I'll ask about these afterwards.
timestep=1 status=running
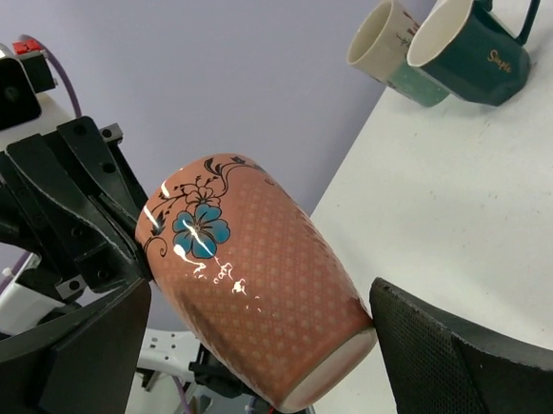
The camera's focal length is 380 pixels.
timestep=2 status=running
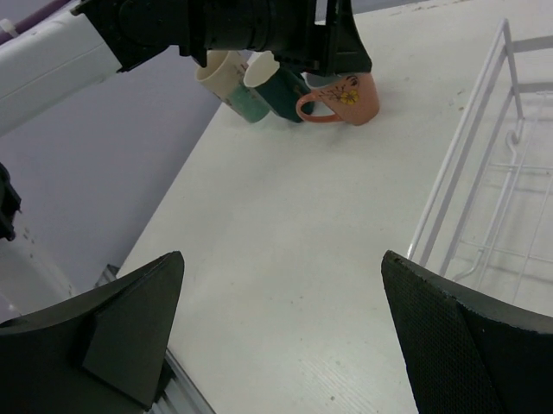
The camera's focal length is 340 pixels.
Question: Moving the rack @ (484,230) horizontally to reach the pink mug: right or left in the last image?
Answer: left

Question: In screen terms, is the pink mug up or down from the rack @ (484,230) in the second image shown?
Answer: up

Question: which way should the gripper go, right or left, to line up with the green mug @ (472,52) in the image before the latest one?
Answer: right

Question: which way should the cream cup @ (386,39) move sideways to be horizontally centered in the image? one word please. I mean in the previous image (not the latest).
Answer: left

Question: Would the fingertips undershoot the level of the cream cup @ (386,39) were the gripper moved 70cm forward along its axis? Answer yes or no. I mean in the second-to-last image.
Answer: No.

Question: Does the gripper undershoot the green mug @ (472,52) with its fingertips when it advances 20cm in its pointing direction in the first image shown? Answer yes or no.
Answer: Yes.

